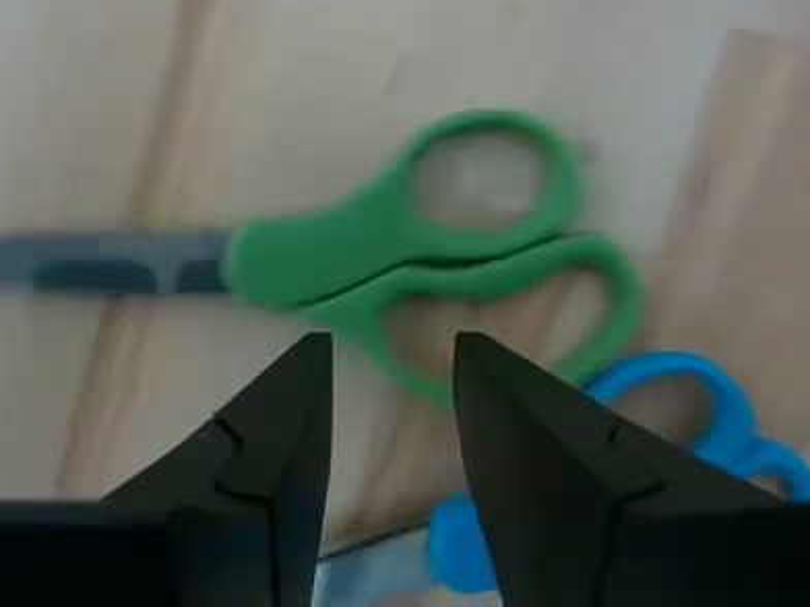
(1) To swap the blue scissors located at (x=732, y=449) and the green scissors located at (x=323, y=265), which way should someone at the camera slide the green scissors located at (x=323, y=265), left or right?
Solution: right
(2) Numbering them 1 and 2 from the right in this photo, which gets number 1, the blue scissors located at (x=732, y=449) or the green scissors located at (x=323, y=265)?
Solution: the blue scissors
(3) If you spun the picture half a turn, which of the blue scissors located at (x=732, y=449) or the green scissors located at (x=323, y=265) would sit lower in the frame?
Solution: the green scissors
